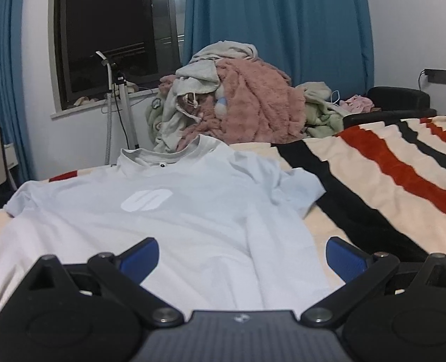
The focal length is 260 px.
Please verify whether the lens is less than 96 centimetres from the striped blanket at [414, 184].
Yes
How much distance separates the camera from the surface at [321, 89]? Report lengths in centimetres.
152.9 centimetres
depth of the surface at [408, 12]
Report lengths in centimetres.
114.8 centimetres
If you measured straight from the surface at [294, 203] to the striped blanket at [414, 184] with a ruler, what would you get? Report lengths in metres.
0.277 metres
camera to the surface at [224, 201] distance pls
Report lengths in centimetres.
43.8 centimetres
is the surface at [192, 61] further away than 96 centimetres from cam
Yes
